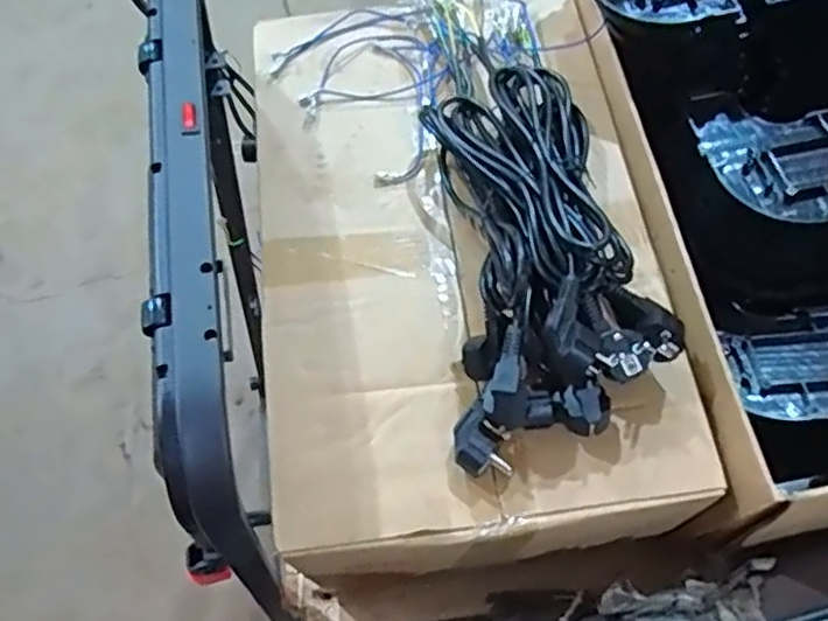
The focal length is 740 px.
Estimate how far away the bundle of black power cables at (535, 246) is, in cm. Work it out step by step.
Edge pixels: (537, 68), (576, 435)
Physical span: about 30.3 cm
Span in pixels = sqrt((576 - 537)^2 + (435 - 68)^2) = 369 px
Distance = focal length * physical span / span in pixels = 740 * 30.3 / 369 = 60.8 cm
